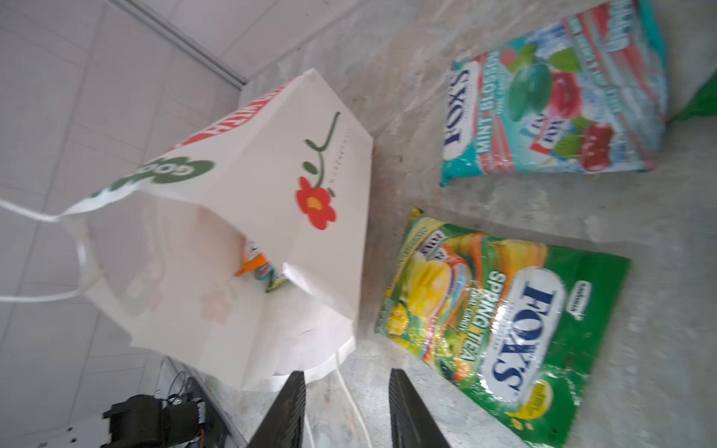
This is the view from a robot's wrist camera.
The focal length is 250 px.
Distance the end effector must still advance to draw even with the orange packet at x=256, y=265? In the pointing direction, the distance still to close between the jaws and the orange packet at x=256, y=265 is 228 mm.
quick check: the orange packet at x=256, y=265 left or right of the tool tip To line up with the orange packet at x=256, y=265, the gripper must shift left.
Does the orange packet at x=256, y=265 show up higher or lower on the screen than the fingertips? In the photo, the orange packet at x=256, y=265 appears higher than the fingertips.
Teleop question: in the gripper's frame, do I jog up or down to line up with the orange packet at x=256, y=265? To aim directly at the orange packet at x=256, y=265, the end effector must shift, in its own frame, down.
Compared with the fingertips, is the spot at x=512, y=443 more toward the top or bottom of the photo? The spot at x=512, y=443 is nearer the bottom of the photo than the fingertips.
